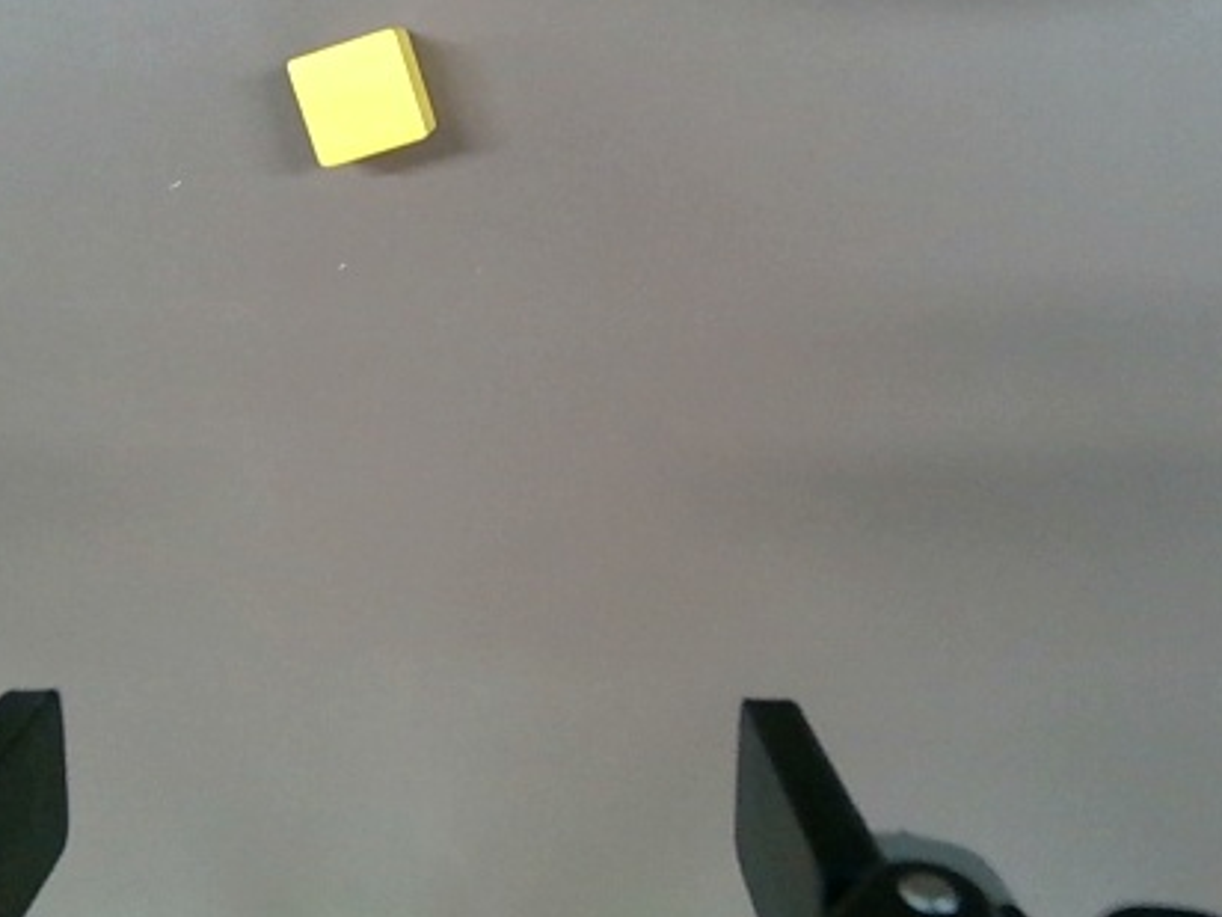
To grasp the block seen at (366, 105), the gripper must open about 5 cm.
